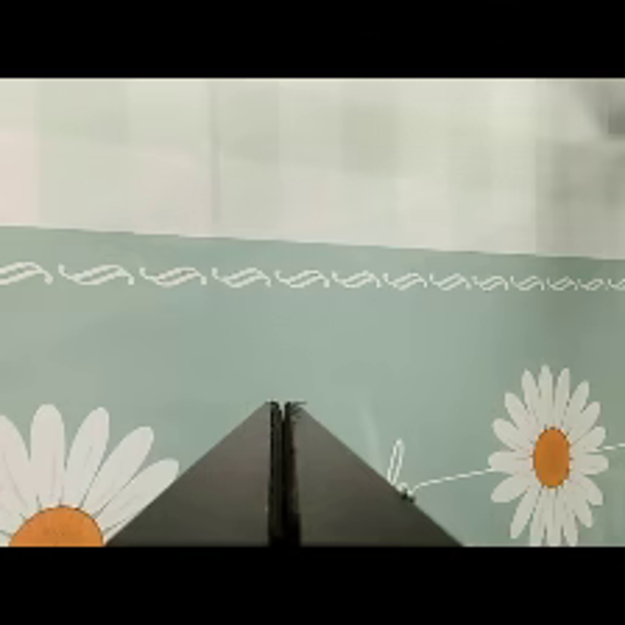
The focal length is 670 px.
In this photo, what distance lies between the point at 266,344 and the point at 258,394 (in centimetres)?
2.5

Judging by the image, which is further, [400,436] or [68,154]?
[400,436]

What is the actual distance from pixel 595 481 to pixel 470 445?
0.412ft

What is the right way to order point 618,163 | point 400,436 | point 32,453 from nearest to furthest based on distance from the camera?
1. point 32,453
2. point 400,436
3. point 618,163

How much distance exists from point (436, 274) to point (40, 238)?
0.220 metres

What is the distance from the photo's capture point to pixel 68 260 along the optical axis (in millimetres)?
280

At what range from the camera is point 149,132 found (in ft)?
0.992

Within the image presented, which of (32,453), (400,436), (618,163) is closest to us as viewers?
(32,453)

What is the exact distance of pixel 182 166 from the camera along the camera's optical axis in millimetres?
310

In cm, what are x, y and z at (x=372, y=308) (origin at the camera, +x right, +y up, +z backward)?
(4.4, 0.8, -36.4)

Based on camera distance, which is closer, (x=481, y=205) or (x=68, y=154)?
(x=68, y=154)

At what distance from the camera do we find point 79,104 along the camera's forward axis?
286mm

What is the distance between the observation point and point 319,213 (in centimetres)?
34.9

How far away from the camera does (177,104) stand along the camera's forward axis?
31.0 cm

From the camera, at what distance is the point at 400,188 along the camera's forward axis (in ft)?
1.243

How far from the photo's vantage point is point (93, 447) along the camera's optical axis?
0.280m

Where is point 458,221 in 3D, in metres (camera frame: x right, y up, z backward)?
(0.100, 0.061, -0.402)

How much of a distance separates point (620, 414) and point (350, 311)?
0.247 metres

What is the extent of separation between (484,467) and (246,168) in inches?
8.85

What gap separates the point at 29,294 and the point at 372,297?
177 millimetres

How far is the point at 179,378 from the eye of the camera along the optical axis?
30.2 centimetres

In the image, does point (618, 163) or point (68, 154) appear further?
point (618, 163)

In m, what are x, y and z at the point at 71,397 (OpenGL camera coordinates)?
(-0.091, -0.031, -0.276)
